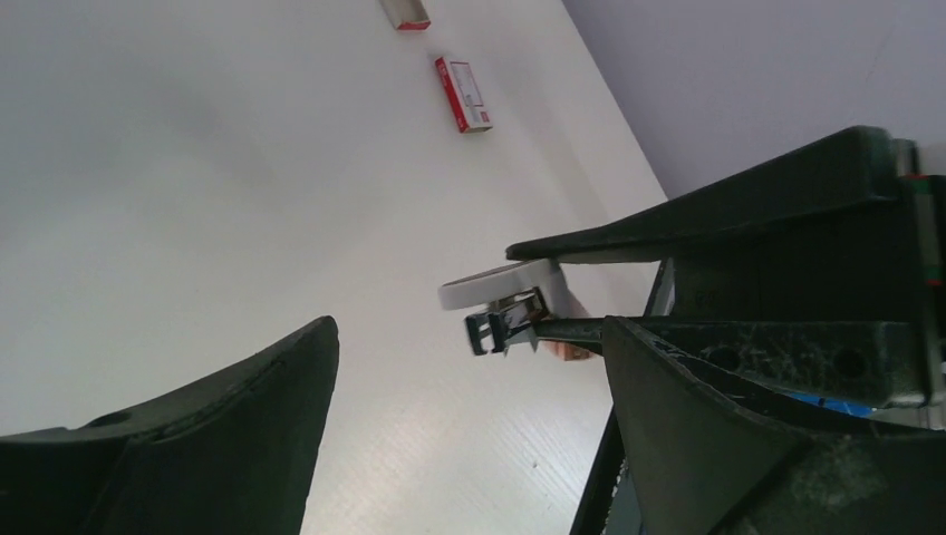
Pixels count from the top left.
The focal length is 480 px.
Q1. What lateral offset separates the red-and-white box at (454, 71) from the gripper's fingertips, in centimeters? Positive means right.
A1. -1.6

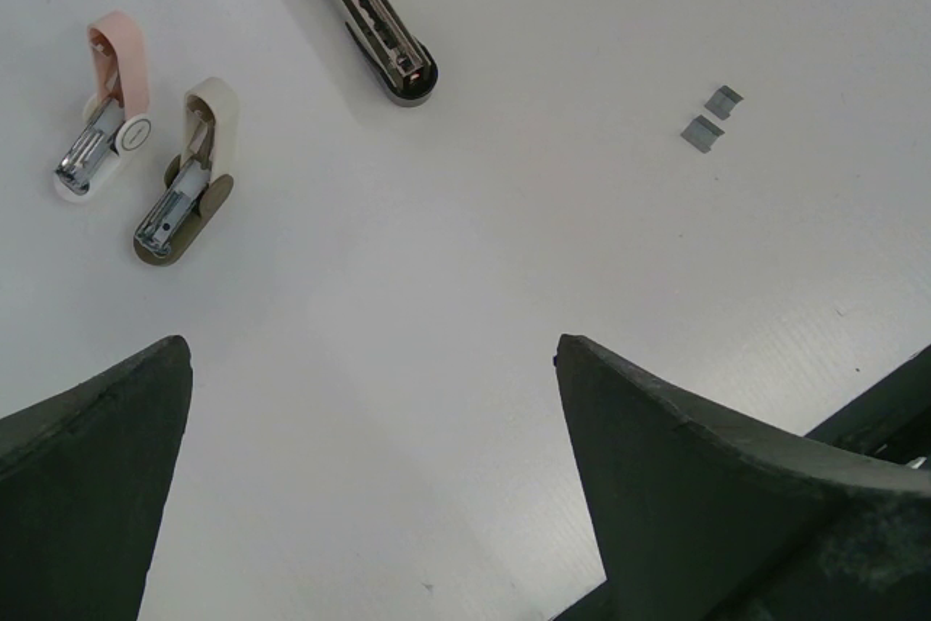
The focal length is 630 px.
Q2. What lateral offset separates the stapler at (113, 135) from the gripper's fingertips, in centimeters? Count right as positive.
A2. -14.3

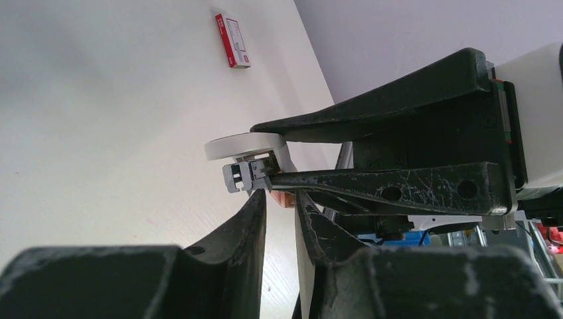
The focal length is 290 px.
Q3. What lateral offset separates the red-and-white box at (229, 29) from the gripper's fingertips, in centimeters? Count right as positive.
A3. -6.8

